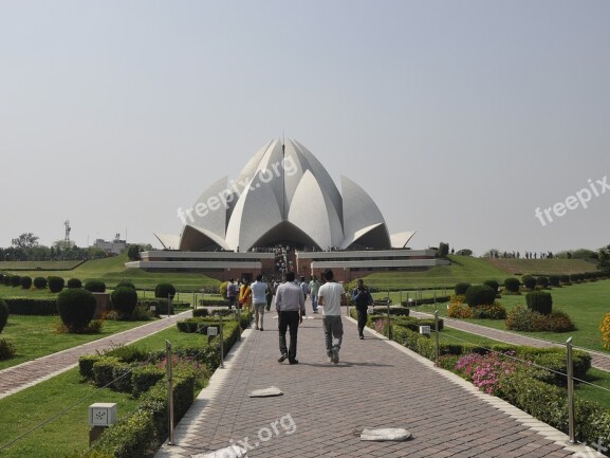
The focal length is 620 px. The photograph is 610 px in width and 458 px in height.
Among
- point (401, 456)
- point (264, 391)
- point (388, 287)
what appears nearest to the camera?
point (401, 456)

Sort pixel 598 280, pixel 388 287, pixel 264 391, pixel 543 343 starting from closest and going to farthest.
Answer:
pixel 264 391 < pixel 543 343 < pixel 388 287 < pixel 598 280

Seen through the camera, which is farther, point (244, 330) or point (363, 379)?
point (244, 330)

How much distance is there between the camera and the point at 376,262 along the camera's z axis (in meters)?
49.1

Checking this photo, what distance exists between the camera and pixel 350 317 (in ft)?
67.3

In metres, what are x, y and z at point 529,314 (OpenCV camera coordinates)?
(5.86, 2.25, 16.65)

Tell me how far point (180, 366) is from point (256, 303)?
22.4 ft

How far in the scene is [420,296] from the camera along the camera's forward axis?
30.0 metres

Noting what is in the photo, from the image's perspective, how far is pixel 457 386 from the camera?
7783 millimetres

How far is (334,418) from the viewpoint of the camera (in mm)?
5907

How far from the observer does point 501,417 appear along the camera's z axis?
6.13 meters

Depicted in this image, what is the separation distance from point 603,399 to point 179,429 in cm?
509

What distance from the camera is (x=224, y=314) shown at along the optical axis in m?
17.9

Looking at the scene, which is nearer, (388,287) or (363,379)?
(363,379)

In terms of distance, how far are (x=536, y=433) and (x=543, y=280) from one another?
32.2 metres

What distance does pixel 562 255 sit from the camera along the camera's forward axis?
3150 inches

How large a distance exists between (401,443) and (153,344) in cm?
838

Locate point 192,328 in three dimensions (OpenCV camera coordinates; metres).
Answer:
(-2.78, 2.46, 15.12)

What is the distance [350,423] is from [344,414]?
37cm

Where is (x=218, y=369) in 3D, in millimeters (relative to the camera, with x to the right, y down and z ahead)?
(-1298, 2101, 9153)

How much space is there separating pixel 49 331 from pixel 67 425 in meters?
10.4

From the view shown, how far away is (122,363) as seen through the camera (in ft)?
27.8

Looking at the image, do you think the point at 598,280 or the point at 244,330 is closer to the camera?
the point at 244,330
